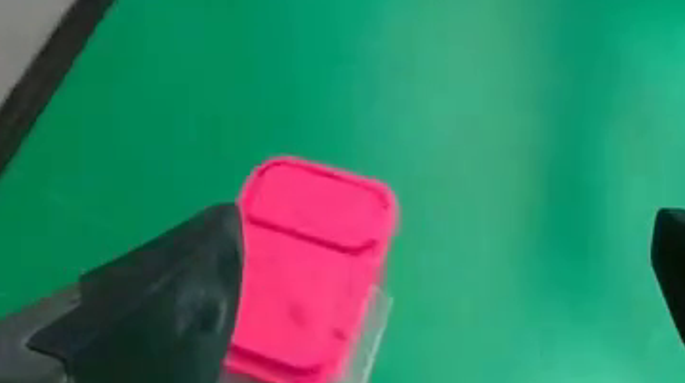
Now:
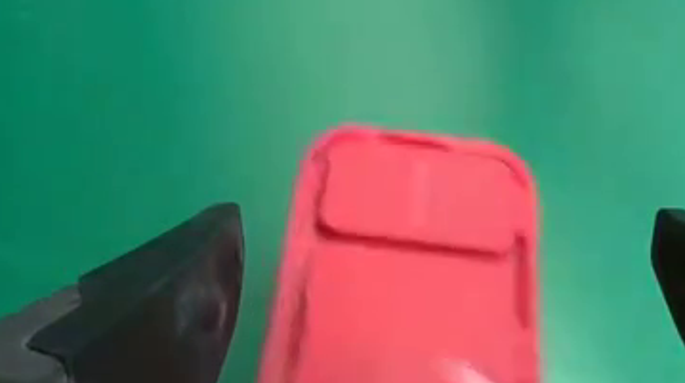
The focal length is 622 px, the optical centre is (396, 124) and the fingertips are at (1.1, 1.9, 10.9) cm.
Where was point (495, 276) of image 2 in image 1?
[347, 265]
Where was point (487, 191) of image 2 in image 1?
[359, 210]
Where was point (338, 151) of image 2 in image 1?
[272, 172]
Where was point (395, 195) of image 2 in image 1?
[300, 204]
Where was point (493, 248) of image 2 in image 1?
[349, 247]
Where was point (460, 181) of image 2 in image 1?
[341, 201]
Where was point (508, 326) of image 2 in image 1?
[345, 297]
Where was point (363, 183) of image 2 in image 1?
[282, 194]
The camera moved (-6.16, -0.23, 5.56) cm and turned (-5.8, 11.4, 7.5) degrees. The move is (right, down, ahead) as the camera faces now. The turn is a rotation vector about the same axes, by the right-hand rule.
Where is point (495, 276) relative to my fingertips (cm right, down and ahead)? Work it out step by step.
Match in image 1: (347, 265)
Lens distortion: small
Corrected for the turn = (347, 265) rotated by (5.8, -11.4, -7.5) degrees = (236, 217)
Shift in x = 236 - 495 = -259 px
Pixels from centre = 236 - 396 = -160 px
Depth = (focal length * move right - pixels from centre * move ahead) / shift = (622 * (-6.16) - (-160) * 5.56) / (-259) = (-3831.52 - (-889.6)) / (-259) = -2941.92 / (-259) = 11.4 cm
Right of the camera = (x - centre x) * depth / focal length = (495 - 396) * 11.4 / 622 = 1.8 cm
Down from the camera = (y - centre y) * depth / focal length = (276 - 124) * 11.4 / 622 = 2.8 cm
Offset = (right, down, depth) - fingertips = (1.8, 2.8, 11.4) - (1.1, 1.9, 10.9) = (0.7, 0.9, 0.5) cm
Between the fingers? maybe
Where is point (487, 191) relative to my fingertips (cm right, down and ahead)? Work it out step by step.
Match in image 1: (359, 210)
Lens distortion: small
Corrected for the turn = (359, 210) rotated by (5.8, -11.4, -7.5) degrees = (241, 161)
Shift in x = 241 - 487 = -246 px
Pixels from centre = 241 - 396 = -155 px
Depth = (focal length * move right - pixels from centre * move ahead) / shift = (622 * (-6.16) - (-155) * 5.56) / (-246) = (-3831.52 - (-861.8)) / (-246) = -2969.72 / (-246) = 12.1 cm
Right of the camera = (x - centre x) * depth / focal length = (487 - 396) * 12.1 / 622 = 1.8 cm
Down from the camera = (y - centre y) * depth / focal length = (191 - 124) * 12.1 / 622 = 1.3 cm
Offset = (right, down, depth) - fingertips = (1.8, 1.3, 12.1) - (1.1, 1.9, 10.9) = (0.7, -0.6, 1.2) cm
Between the fingers? maybe
